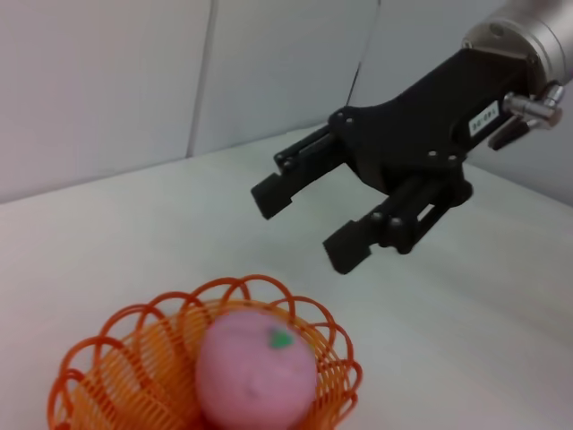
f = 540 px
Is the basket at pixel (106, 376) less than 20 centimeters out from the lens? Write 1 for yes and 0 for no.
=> 0
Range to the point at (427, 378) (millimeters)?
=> I'd estimate 362 millimeters.
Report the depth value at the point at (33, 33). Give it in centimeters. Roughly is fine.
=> About 37 centimeters from the camera.
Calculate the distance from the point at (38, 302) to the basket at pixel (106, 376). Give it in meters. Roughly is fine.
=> About 0.11 meters.
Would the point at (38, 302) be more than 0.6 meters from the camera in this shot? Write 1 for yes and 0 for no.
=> 0
